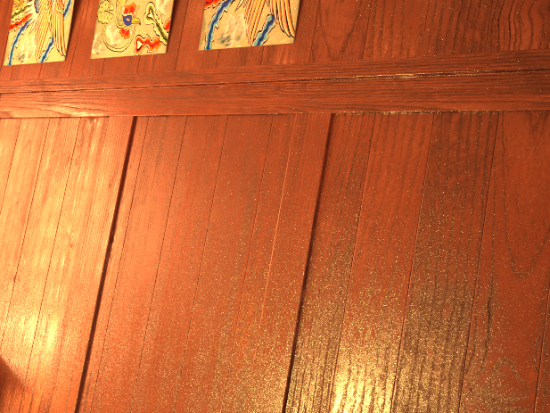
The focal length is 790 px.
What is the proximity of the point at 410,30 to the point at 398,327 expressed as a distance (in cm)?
79

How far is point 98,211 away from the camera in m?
2.71

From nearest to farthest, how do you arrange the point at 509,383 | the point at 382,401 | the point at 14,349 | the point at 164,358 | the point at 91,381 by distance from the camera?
the point at 509,383 → the point at 382,401 → the point at 164,358 → the point at 91,381 → the point at 14,349

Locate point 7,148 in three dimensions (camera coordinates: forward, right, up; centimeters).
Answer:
(312, -104, 23)

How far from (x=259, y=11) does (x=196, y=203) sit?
626mm

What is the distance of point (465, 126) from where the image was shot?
1977 millimetres

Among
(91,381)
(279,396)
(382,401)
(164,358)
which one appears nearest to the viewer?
(382,401)

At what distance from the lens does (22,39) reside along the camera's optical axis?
315cm

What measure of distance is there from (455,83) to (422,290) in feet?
1.76

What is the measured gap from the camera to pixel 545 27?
1878mm

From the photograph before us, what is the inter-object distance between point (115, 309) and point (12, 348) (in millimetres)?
519

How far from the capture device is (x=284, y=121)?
2.33 meters

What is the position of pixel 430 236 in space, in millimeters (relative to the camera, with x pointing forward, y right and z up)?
(1972, 391, -77)

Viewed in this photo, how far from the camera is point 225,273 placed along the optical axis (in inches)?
92.1

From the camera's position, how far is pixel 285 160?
90.3 inches

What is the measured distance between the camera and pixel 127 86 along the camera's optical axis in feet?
8.97

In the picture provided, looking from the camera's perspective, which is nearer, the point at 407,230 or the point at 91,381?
the point at 407,230

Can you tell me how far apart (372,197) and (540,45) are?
0.57 meters

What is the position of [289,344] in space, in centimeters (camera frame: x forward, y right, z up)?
(214, 4, -38)

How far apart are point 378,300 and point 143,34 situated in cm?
131

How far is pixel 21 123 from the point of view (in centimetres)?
310

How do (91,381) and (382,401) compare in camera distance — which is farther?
(91,381)

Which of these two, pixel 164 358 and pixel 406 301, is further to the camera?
pixel 164 358
